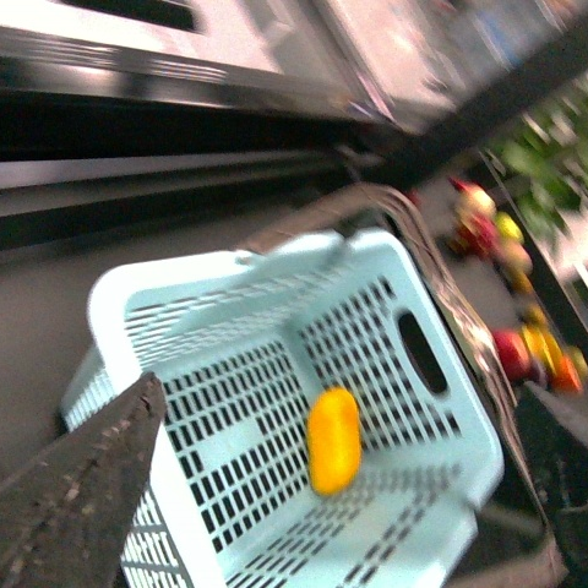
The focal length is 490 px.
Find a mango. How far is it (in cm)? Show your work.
Position in the image: (335, 437)
Opposite edges: (331, 386), (337, 493)
Apparent span = √((337 - 331)² + (493 - 386)²) = 107 px
Physical span ≈ 12.3 cm
Depth = focal length × physical span / apparent span = 490 × 12.3 / 107 = 56.3 cm
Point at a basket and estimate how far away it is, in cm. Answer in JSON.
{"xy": [266, 357], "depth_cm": 59.9}
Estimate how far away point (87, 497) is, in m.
0.073
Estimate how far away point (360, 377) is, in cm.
58.4
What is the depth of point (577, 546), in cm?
8.3
